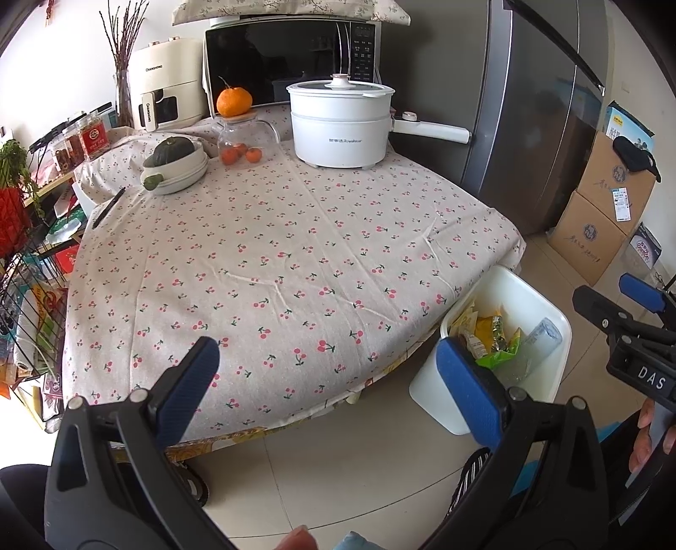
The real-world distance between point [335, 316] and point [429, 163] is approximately 663 mm.
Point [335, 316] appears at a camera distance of 274 mm.
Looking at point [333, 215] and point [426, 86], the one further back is point [426, 86].
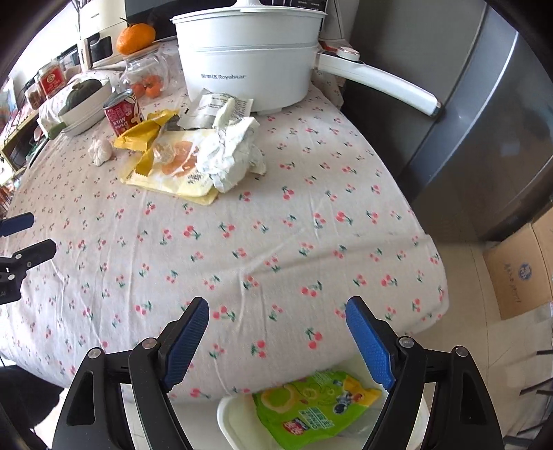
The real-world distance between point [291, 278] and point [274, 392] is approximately 232 mm.
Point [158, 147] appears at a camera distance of 219 mm.
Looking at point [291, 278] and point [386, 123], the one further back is point [386, 123].
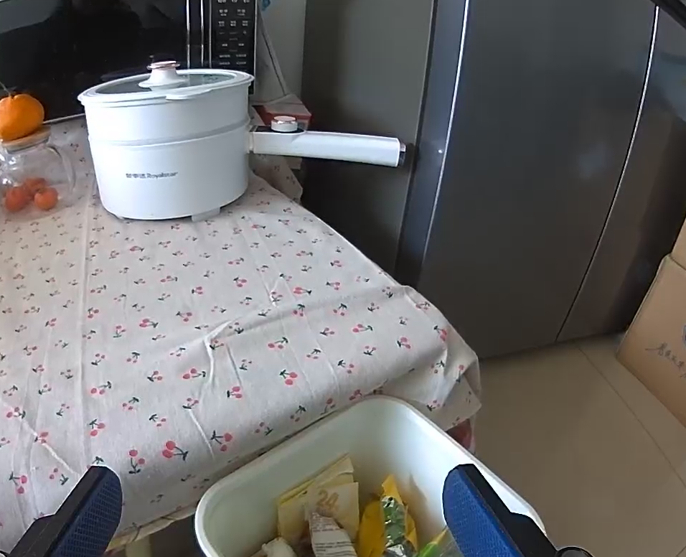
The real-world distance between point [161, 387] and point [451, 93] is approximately 450 mm.
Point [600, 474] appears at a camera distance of 639 mm.
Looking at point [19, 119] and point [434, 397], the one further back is point [19, 119].
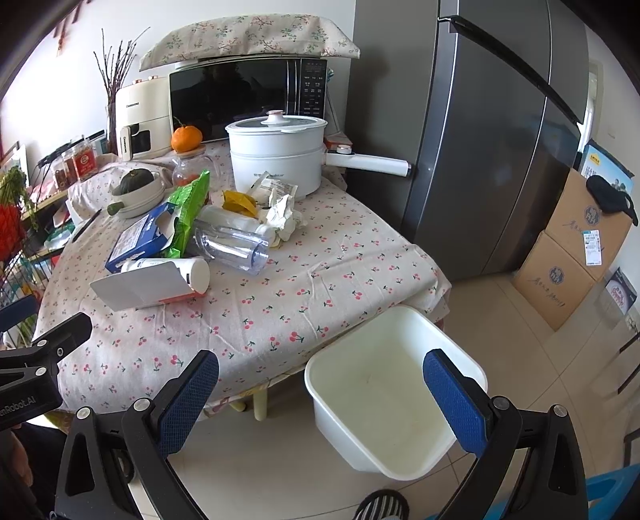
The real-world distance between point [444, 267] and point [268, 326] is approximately 616 mm.
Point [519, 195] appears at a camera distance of 575 mm.
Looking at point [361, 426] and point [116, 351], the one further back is point [361, 426].
